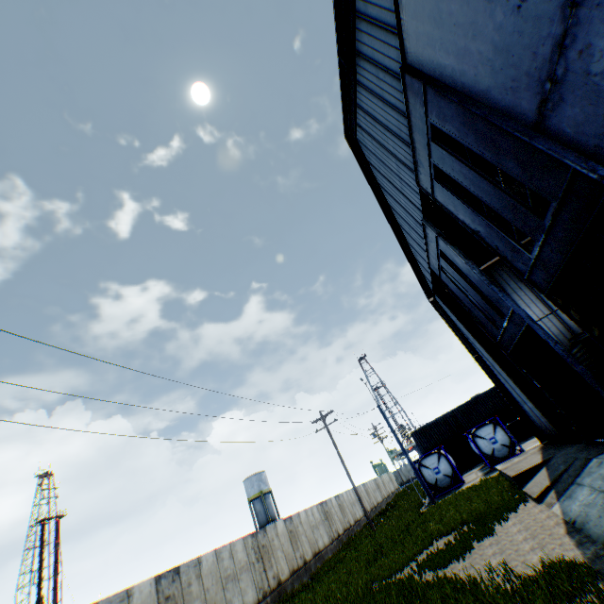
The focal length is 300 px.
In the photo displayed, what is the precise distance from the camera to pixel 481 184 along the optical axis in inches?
329

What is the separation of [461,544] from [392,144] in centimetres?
1524

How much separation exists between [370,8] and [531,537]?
15637mm

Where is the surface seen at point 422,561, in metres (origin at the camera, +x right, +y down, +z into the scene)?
(4.45, 9.57, 11.16)

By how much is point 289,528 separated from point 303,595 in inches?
321

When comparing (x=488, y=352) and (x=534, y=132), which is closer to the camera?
(x=534, y=132)

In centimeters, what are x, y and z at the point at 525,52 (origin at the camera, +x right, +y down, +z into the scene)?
(385, -431, 521)

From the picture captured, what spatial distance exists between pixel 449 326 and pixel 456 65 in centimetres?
1819

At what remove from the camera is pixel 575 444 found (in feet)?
44.1

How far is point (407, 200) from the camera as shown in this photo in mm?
14914

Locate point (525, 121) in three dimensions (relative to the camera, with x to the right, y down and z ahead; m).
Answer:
(4.47, -3.62, 6.05)

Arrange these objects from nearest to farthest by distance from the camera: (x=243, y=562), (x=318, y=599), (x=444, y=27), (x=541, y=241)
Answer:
(x=444, y=27), (x=541, y=241), (x=318, y=599), (x=243, y=562)

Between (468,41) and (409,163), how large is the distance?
20.0 feet

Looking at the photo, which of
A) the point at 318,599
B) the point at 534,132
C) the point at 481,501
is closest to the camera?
the point at 534,132

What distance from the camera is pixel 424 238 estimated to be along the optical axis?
50.2 ft

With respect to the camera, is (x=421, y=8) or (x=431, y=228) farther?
(x=431, y=228)

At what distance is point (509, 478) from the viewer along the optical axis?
608 inches

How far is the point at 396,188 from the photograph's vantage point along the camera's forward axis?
49.8 feet

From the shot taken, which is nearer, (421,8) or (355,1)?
(421,8)

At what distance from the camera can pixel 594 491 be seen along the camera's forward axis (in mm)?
8484

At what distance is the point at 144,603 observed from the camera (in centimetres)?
1123

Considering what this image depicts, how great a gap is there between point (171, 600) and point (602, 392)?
17.3 m

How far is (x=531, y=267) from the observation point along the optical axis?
8617mm
